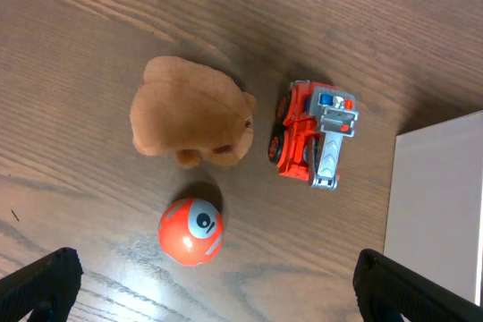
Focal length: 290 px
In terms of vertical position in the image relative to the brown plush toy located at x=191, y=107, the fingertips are further down.
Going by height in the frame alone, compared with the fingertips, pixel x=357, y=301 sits lower.
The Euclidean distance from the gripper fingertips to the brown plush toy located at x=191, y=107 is 14.1 cm.
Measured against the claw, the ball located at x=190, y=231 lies left.
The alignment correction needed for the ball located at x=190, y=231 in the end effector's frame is 1.8 cm to the left and 8.2 cm down.
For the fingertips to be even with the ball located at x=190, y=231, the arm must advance 11.6 cm.
